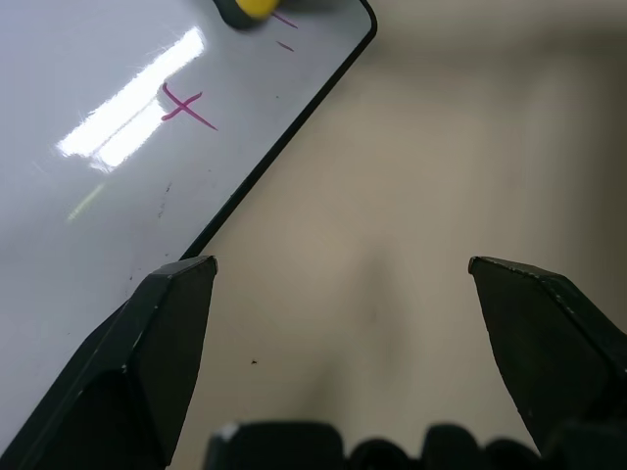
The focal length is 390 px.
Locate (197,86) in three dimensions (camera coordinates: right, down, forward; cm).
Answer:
(-4.8, -6.2, 15.9)

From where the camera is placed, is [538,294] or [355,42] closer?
[538,294]

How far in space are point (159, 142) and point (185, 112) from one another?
0.018m

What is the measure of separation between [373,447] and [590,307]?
4.6cm

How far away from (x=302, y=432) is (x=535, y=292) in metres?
0.053

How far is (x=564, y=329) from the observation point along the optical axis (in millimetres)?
67

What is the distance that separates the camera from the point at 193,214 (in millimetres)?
150

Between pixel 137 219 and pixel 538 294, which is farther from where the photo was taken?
pixel 137 219

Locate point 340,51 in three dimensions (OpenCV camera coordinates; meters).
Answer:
(0.014, -0.100, 0.206)

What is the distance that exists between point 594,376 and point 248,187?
134 millimetres

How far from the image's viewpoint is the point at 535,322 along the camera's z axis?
0.075 metres

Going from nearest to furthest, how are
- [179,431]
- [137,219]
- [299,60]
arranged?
[179,431]
[137,219]
[299,60]

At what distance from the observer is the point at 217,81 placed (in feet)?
0.539

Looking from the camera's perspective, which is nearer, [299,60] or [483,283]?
[483,283]

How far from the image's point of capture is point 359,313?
0.158 metres

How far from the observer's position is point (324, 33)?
0.201 metres

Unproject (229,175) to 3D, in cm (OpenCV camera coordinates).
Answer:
(-3.5, -2.5, 16.0)

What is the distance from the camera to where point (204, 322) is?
9.4 cm

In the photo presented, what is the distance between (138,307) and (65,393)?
16 mm

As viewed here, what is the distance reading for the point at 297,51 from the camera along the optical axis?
7.48 inches

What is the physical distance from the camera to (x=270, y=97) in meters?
0.178

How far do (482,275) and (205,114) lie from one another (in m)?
0.123

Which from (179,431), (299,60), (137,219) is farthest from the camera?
(299,60)
